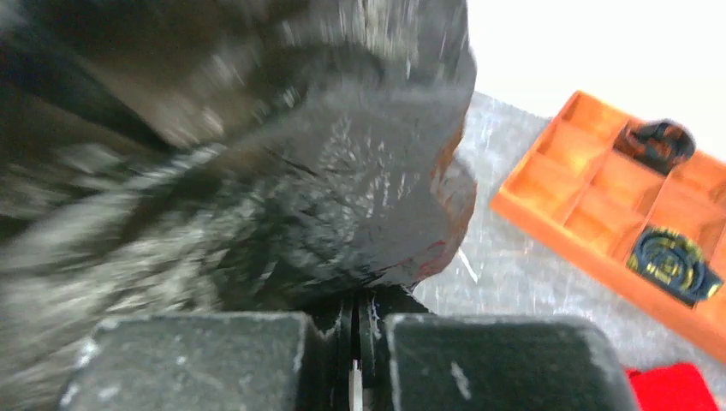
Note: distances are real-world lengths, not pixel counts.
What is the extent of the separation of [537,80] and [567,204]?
0.747 ft

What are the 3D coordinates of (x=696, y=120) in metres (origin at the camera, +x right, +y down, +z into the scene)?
(0.490, -0.126, 0.537)

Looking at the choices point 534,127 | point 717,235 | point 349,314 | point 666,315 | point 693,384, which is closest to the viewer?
point 349,314

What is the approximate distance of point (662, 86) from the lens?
525 mm

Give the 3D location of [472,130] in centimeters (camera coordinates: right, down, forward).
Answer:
(18.0, -12.4, 60.0)

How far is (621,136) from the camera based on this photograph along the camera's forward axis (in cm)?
52.3

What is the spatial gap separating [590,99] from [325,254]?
64.7 cm

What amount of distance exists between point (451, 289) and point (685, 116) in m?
0.439

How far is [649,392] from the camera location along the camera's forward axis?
40.2cm

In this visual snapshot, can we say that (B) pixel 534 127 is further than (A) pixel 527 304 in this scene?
Yes

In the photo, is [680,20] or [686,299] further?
[680,20]

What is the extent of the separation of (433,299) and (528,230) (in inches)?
6.63

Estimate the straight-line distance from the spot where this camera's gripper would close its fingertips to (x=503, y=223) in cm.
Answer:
42.2

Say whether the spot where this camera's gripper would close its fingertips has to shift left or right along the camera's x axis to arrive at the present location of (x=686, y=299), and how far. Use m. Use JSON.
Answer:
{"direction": "right", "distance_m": 0.373}

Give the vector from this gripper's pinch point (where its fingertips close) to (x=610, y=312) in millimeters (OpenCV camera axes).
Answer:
(318, 118, 315)

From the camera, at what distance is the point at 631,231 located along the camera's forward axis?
48.5 cm

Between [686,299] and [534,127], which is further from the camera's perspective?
[534,127]

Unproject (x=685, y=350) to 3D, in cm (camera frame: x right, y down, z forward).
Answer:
(39.2, 17.4, 44.5)

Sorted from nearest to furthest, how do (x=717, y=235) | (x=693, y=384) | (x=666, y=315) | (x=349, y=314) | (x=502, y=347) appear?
1. (x=502, y=347)
2. (x=349, y=314)
3. (x=693, y=384)
4. (x=666, y=315)
5. (x=717, y=235)

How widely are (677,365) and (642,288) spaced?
88mm

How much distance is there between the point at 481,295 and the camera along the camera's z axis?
469 mm

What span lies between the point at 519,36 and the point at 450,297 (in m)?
0.418

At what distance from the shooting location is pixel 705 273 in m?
0.432

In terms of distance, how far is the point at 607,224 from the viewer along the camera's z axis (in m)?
0.516

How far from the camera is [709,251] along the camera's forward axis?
47.2 cm

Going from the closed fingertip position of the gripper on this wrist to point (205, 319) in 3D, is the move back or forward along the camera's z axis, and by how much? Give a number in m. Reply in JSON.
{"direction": "back", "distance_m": 0.116}

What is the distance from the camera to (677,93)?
1.715 ft
